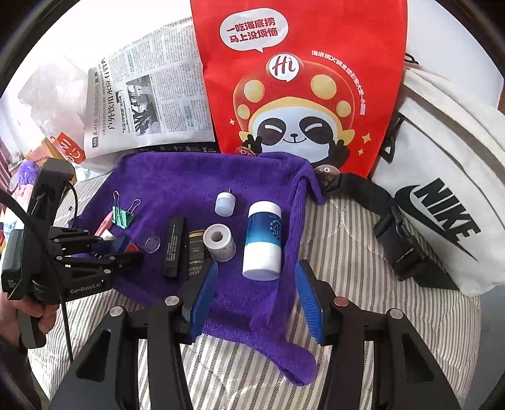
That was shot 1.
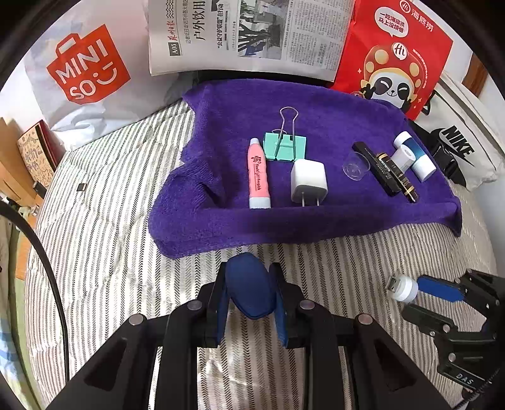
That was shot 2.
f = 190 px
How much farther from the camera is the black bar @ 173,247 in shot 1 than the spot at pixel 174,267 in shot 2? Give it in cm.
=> 6.8 cm
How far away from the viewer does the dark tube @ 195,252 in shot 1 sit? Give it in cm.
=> Roughly 20.0 cm
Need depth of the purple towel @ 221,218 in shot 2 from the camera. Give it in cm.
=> Roughly 11.5 cm
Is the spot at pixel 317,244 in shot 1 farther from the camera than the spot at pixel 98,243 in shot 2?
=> Yes
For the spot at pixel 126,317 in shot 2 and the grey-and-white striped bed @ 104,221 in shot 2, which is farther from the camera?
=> The grey-and-white striped bed @ 104,221 in shot 2
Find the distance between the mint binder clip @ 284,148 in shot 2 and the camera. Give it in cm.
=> Roughly 17.7 cm
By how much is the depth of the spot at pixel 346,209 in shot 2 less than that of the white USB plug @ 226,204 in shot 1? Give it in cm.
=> 9.9 cm
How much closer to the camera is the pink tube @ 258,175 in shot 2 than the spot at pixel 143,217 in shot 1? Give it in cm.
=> 9.0 cm
